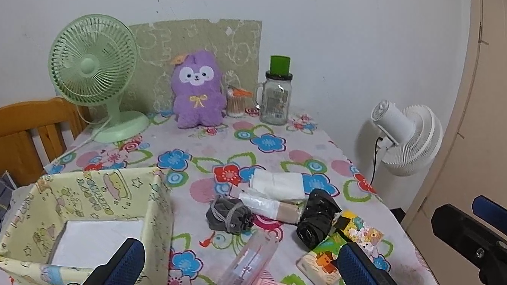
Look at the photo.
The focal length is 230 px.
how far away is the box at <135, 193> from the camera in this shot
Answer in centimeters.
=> 28.5 cm
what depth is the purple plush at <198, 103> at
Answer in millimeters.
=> 563 mm
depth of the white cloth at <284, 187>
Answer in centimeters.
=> 36.6 cm
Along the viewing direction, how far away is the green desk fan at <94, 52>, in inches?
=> 14.1 in
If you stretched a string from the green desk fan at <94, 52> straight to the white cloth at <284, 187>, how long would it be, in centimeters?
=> 45.8 cm
